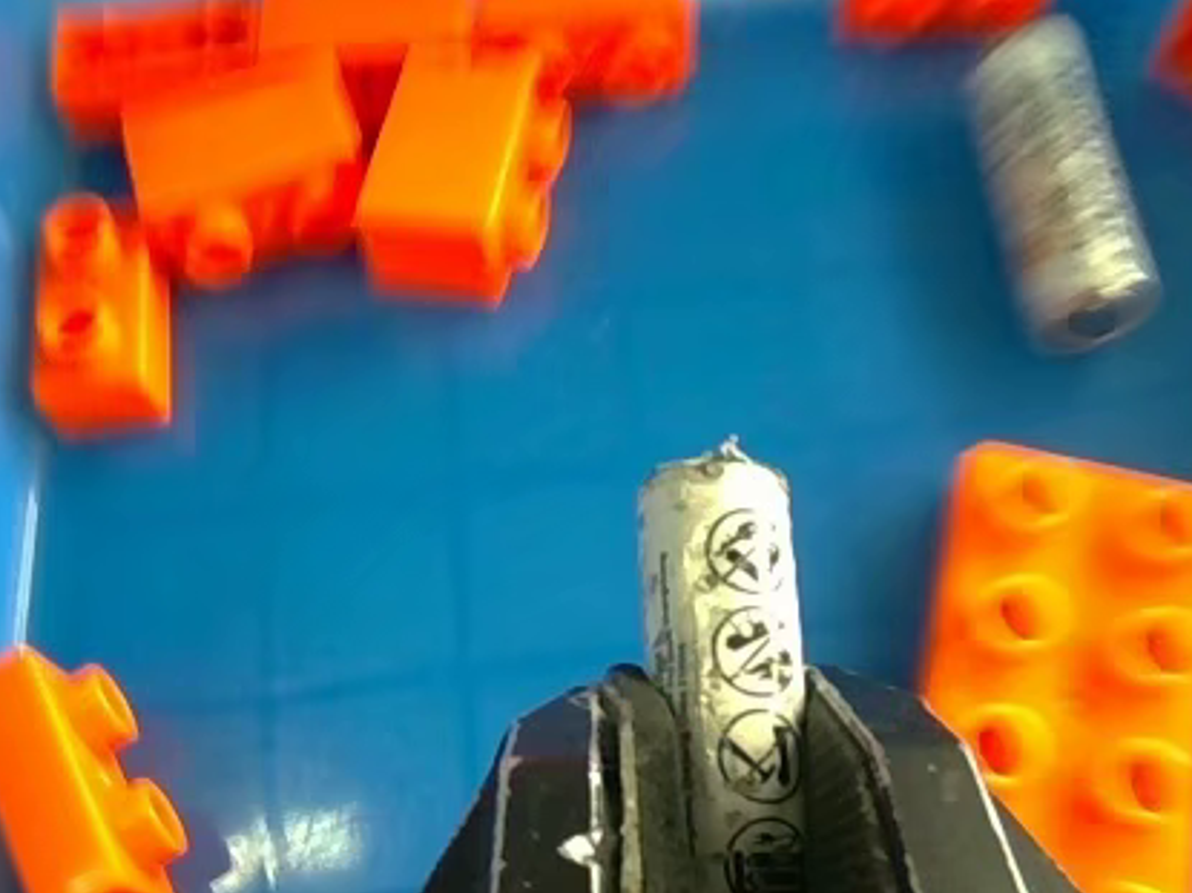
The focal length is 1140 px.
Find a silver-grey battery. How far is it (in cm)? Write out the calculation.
Pixel: (1072, 234)
Edges: (995, 206), (1121, 166)
Apparent size = √((1121 − 995)² + (206 − 166)²) = 132 px
True size ≈ 1.7 cm
Depth = focal length × true size ÷ apparent size = 1140 × 1.7 ÷ 132 = 14.7 cm
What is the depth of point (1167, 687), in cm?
12.0
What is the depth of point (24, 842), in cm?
11.8
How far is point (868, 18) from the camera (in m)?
0.175
